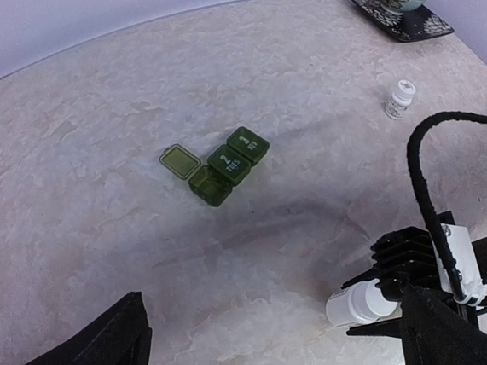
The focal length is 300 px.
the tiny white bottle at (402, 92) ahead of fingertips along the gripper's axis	29.2 cm
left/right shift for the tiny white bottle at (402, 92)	right: 16.9 cm
